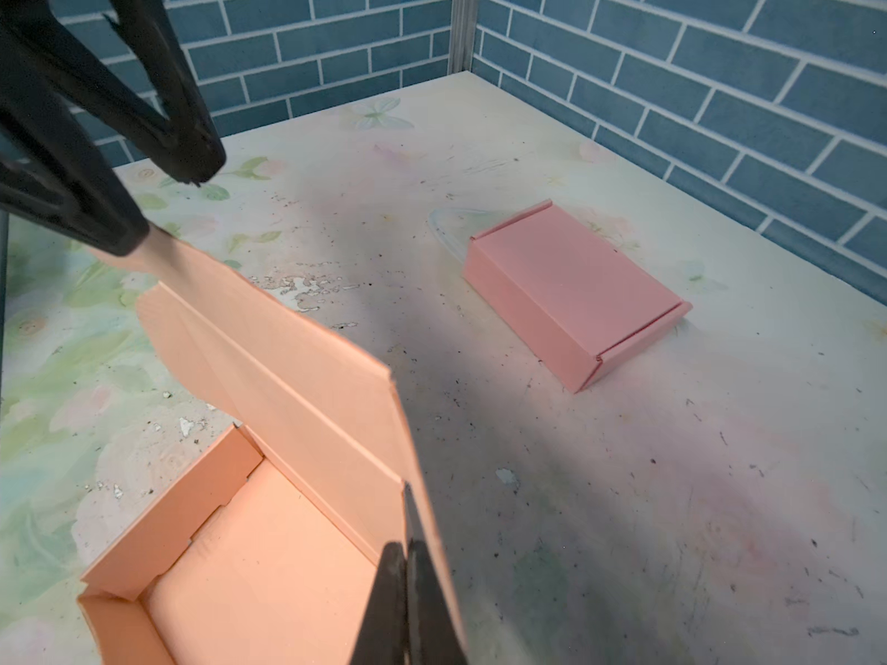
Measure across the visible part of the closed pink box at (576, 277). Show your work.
Real size ~ 11.3 cm
Opposite edges: (516, 334), (611, 246)
Size in pixels = sqrt((611 - 516)**2 + (334 - 246)**2) = 129 px
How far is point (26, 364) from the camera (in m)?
0.318
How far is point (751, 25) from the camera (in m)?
0.381
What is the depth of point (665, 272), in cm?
38.0
